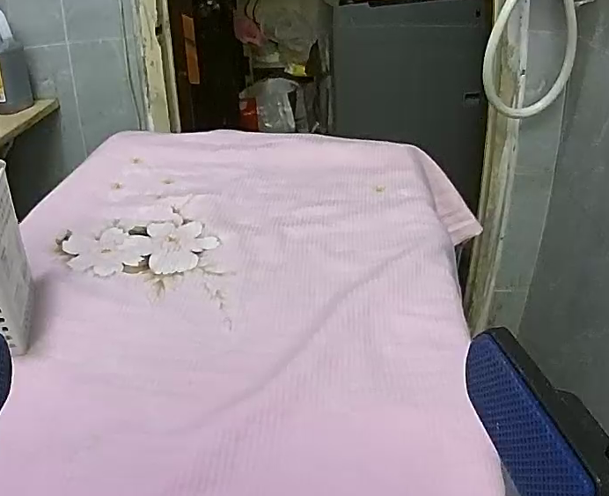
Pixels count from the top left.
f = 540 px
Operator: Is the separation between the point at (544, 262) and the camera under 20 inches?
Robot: No.
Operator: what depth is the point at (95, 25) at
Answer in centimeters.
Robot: 97.1 centimeters.
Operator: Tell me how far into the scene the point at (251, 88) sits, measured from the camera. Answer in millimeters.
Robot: 2024 millimeters.
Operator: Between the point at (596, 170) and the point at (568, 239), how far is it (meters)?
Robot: 0.178 meters.
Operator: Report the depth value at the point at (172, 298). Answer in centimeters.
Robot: 48.5 centimeters.
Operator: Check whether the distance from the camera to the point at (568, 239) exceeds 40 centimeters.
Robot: Yes.
